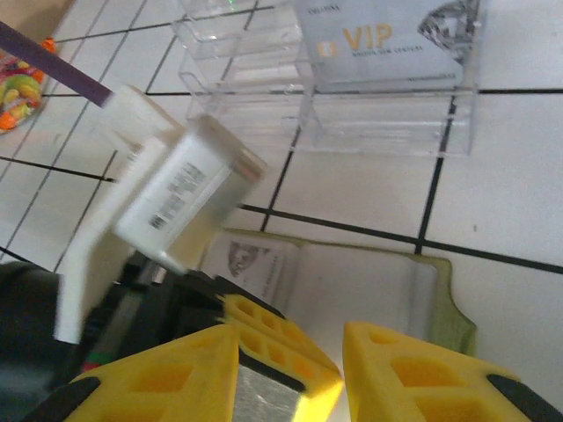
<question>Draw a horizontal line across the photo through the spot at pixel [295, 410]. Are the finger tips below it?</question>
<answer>No.</answer>
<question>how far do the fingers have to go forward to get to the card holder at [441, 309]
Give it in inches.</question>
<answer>About 2.4 inches.</answer>
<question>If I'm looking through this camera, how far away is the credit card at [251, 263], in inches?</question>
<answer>About 8.8 inches.</answer>
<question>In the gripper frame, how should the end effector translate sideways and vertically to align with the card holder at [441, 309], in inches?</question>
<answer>Right: 3.0 inches; down: 1.7 inches.</answer>
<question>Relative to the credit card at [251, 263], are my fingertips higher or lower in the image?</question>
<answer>Lower.</answer>
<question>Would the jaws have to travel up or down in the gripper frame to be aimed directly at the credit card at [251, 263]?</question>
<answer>Down.</answer>
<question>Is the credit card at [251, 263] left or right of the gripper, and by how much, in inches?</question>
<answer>Left: 0.9 inches.</answer>
